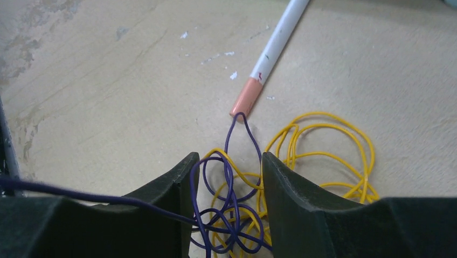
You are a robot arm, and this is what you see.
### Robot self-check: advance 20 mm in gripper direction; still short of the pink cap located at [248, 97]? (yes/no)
yes

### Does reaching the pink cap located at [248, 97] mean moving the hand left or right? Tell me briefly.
Relative to my fingers, the pink cap located at [248, 97] is on my right.

